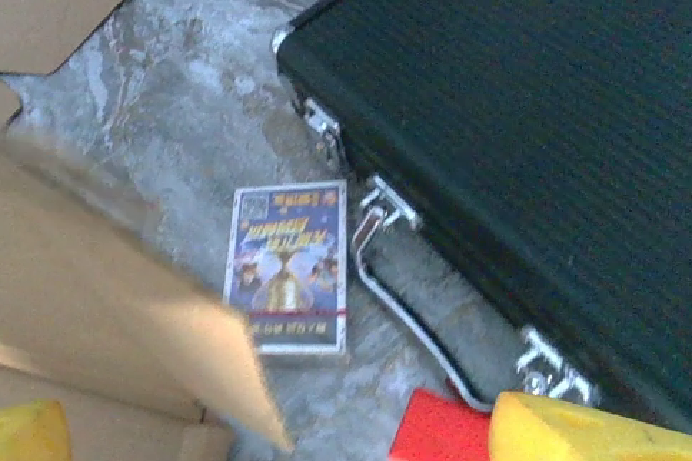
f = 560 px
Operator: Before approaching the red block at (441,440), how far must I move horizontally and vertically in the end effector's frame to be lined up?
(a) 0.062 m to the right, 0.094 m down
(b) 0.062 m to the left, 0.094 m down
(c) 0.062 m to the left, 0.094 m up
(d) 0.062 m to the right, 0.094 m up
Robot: a
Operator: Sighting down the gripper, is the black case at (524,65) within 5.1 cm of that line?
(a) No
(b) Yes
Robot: a
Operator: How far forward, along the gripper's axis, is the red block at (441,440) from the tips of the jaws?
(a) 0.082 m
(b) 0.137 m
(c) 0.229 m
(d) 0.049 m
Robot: a
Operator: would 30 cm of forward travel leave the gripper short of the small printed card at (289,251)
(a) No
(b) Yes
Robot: a
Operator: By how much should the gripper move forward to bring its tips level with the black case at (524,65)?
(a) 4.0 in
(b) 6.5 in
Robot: b
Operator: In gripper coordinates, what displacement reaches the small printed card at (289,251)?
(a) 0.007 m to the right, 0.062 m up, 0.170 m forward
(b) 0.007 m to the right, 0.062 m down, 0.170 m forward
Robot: b
